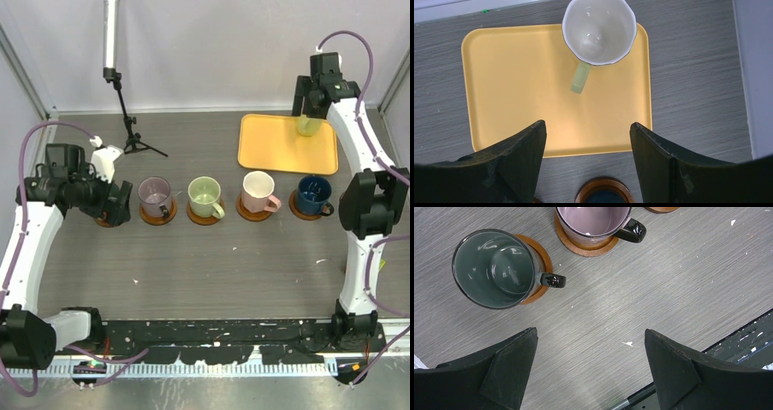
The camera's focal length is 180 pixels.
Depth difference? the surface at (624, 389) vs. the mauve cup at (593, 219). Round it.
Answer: about 8 centimeters
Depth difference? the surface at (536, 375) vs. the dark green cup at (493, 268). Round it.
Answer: about 6 centimeters
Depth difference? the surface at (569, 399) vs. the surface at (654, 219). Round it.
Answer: about 6 centimeters
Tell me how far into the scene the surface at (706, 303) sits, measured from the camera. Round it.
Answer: about 34 centimeters
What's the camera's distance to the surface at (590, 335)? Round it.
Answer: about 33 centimeters
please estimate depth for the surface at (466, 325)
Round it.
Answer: about 31 centimeters
